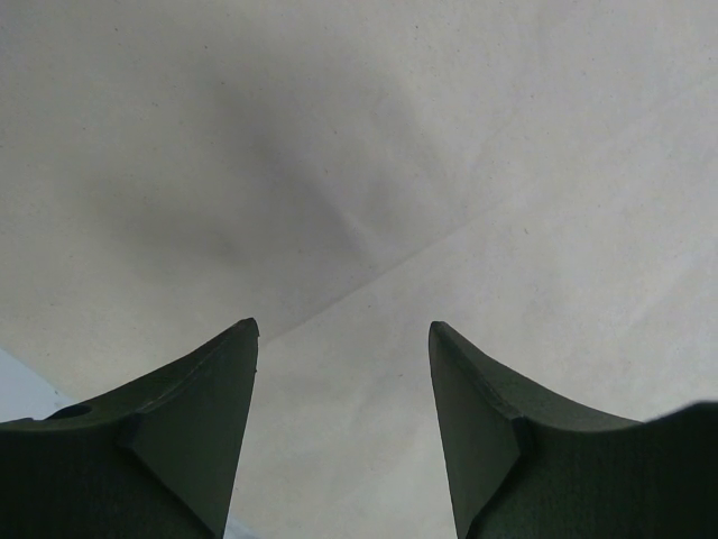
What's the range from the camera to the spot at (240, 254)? 17.4 centimetres
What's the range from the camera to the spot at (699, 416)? 3.5 centimetres
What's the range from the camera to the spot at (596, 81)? 17.7 centimetres
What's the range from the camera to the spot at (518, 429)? 6.5 centimetres
